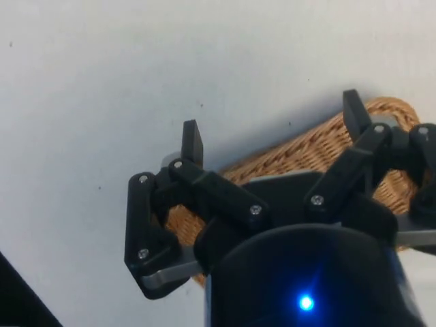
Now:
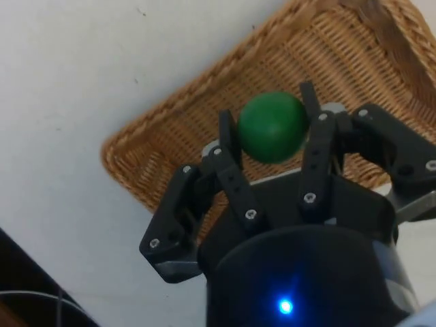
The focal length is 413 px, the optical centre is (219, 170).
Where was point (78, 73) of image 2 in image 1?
[136, 143]
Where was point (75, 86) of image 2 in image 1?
[131, 153]
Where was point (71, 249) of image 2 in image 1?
[85, 291]
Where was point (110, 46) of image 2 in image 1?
[171, 126]
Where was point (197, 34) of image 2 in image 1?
[247, 124]
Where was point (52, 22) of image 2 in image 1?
[124, 103]
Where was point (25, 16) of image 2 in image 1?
[101, 95]
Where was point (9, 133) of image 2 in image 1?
[55, 187]
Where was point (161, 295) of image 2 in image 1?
out of view
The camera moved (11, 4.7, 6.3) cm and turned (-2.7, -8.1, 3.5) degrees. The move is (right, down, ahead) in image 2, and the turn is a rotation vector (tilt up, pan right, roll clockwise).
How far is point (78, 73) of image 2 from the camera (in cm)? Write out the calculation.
In image 1: (136, 143)
Lens distortion: small
With the camera's turn undone = (136, 143) rotated by (2.7, 8.1, -3.5) degrees = (193, 127)
Shift in x = 193 − 78 = 115 px
Pixels from centre = 193 − 219 = -26 px
Depth = (focal length × move right − pixels from centre × move ahead) ÷ shift = (413 × 11 − (-26) × 6.3) ÷ 115 = (4543 − (-163.8)) ÷ 115 = 4706.8 ÷ 115 = 40.9 cm
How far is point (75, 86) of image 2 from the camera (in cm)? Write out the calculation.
In image 1: (131, 153)
Lens distortion: small
With the camera's turn undone = (131, 153) rotated by (2.7, 8.1, -3.5) degrees = (189, 138)
Shift in x = 189 − 75 = 114 px
Pixels from centre = 189 − 219 = -30 px
Depth = (focal length × move right − pixels from centre × move ahead) ÷ shift = (413 × 11 − (-30) × 6.3) ÷ 114 = (4543 − (-189)) ÷ 114 = 4732 ÷ 114 = 41.5 cm
